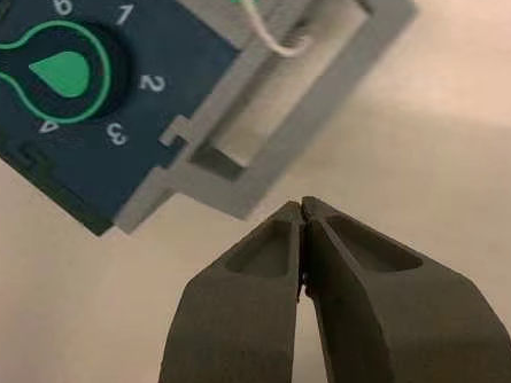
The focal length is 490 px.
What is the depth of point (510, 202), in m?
0.29
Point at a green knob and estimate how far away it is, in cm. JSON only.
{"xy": [60, 73], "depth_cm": 19.5}
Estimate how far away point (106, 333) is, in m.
0.34
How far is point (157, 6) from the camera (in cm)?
20.8
